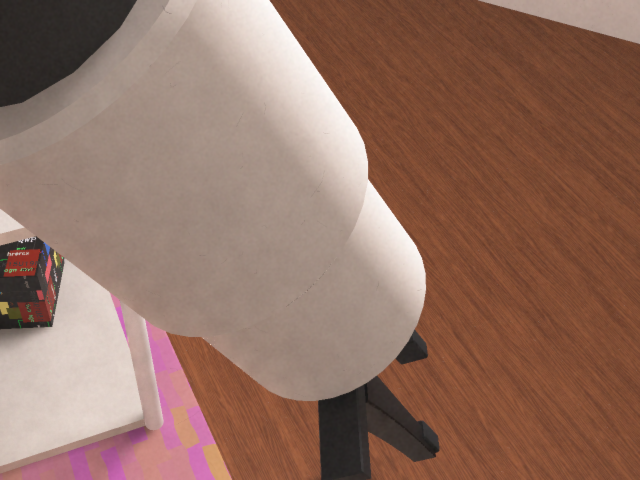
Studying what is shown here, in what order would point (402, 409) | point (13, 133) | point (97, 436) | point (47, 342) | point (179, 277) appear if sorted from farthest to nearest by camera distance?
point (47, 342) > point (97, 436) > point (402, 409) > point (179, 277) > point (13, 133)

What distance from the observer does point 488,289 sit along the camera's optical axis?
7.123 feet

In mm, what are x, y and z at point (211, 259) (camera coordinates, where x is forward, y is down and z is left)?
(189, 4, 23)

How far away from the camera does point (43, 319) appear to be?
82.4 centimetres

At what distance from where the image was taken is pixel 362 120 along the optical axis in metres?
2.670

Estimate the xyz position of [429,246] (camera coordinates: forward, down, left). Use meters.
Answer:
(2.278, 0.017, -0.281)

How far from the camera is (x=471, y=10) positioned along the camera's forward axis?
3162 millimetres

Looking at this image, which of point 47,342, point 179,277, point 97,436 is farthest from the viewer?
point 47,342

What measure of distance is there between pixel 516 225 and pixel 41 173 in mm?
2251

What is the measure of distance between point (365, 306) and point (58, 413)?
59.5 centimetres

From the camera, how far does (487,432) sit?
1870mm

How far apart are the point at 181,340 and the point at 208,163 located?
190.5cm

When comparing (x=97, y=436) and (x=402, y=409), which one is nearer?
(x=402, y=409)

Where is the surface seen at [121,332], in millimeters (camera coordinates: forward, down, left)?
(829, 86, 186)

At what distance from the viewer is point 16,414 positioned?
2.497 feet

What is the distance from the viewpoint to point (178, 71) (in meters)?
0.161

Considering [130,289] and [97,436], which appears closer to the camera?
[130,289]

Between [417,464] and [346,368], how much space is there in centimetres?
163.6

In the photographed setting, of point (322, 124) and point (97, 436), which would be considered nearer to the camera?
point (322, 124)

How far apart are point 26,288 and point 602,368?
1.523 m

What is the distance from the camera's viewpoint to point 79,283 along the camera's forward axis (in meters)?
0.874

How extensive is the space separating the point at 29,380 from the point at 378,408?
23.39 inches

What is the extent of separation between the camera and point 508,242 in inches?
90.29
